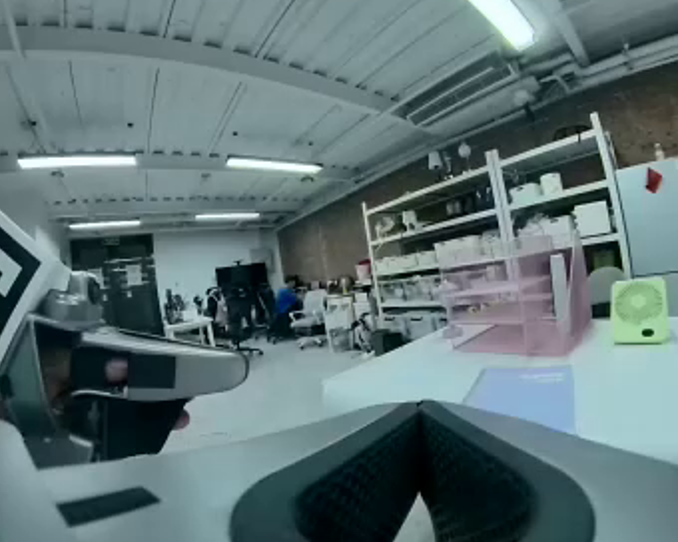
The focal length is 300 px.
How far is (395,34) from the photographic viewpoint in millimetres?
1998

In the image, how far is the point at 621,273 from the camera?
1.541 m

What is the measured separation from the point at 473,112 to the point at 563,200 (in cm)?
138.0

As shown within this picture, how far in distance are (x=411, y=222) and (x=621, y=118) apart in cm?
246.8

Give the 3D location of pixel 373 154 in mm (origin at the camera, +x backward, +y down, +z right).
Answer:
(-4476, -1807, 489)

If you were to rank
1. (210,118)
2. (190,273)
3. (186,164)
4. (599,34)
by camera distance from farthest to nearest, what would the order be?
(190,273) > (186,164) > (210,118) > (599,34)

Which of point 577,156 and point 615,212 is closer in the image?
point 615,212

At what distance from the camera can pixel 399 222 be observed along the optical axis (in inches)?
146.05

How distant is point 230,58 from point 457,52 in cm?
193.5

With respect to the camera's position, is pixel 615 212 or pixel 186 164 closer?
pixel 615 212

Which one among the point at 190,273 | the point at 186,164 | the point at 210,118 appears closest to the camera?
the point at 210,118

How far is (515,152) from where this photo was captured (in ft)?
9.031

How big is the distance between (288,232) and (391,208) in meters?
3.997

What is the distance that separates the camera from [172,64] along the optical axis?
6.276 ft

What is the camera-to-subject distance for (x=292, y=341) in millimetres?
5662

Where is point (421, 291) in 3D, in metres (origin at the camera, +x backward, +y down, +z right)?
(-3.361, 0.248, 0.934)

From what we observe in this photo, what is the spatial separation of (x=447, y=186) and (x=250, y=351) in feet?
13.467

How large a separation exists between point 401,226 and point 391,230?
0.146 meters

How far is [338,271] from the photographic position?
5948 mm

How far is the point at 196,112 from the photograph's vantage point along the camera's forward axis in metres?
2.897

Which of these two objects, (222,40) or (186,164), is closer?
(222,40)

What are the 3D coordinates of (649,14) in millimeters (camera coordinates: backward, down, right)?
(-1138, -2192, 2415)

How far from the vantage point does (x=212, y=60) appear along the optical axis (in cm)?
202.0
